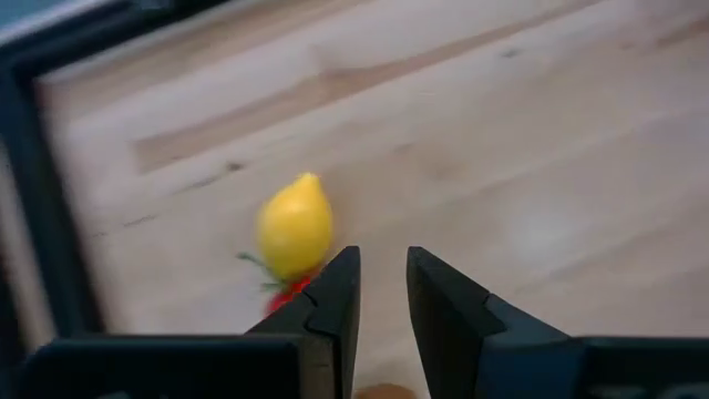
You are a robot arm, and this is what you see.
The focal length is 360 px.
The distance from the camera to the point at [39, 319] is 0.23 metres.
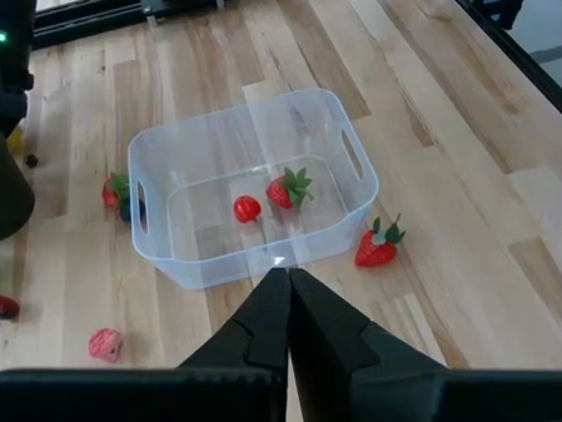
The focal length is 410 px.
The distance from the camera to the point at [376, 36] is 0.53 metres.
